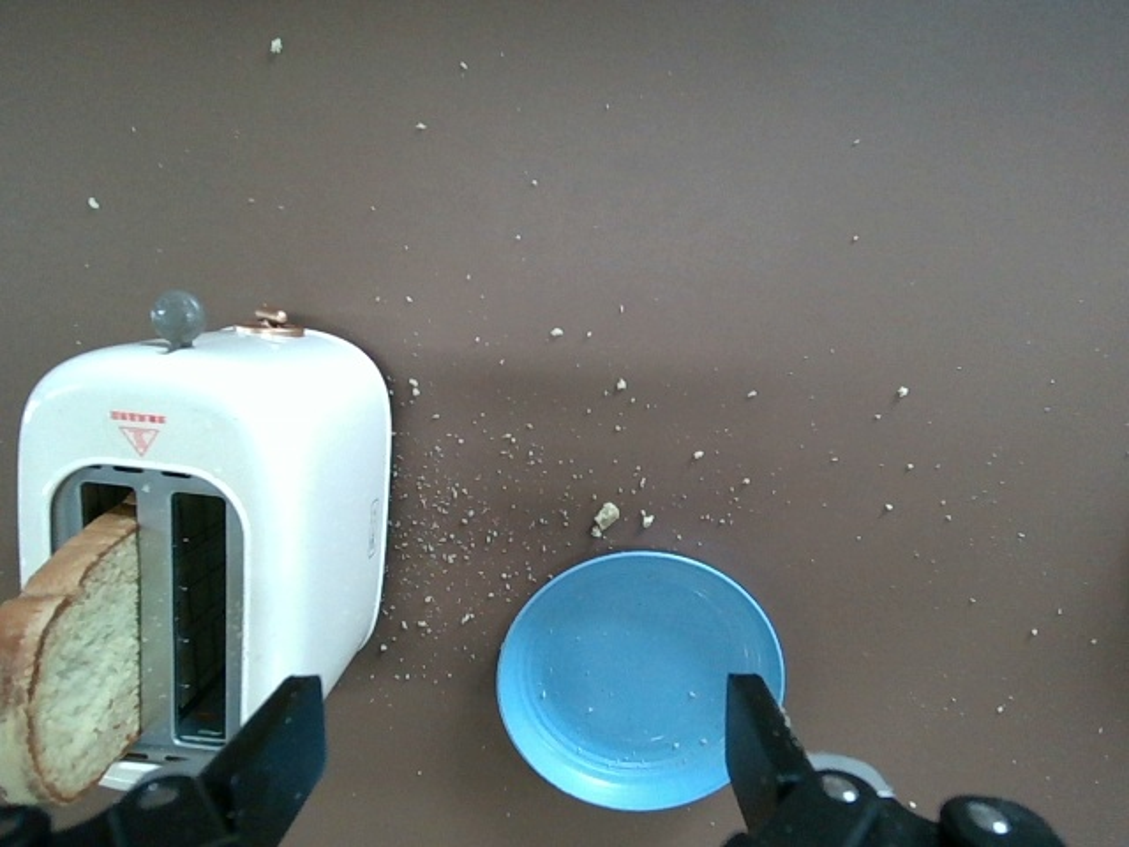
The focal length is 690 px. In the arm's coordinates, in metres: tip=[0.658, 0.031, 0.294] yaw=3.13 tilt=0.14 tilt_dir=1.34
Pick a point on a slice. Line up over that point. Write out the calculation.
Slice: at (71, 660)
Spot straight below the gripper: (568, 424)
Error right in the picture ≈ -0.194 m
Error up in the picture ≈ -0.050 m
Picture right, in the arm's axes = (cos(yaw), sin(yaw)) = (cos(3.13), sin(3.13)) = (-1.000, 0.012)
Picture up, in the arm's axes = (-sin(yaw), cos(yaw)) = (-0.012, -1.000)
Move = error right · picture right + error up · picture up = -0.194 · (-1.000, 0.012) + (-0.050) · (-0.012, -1.000) = (0.195, 0.048) m
New position = tip + move = (0.658, 0.031) + (0.195, 0.048) = (0.853, 0.079) m
Distance to move = √(0.195² + 0.048²) = 0.201 m
Lined up already (within 0.02 m)? 0.201 ≥ 0.02, so no
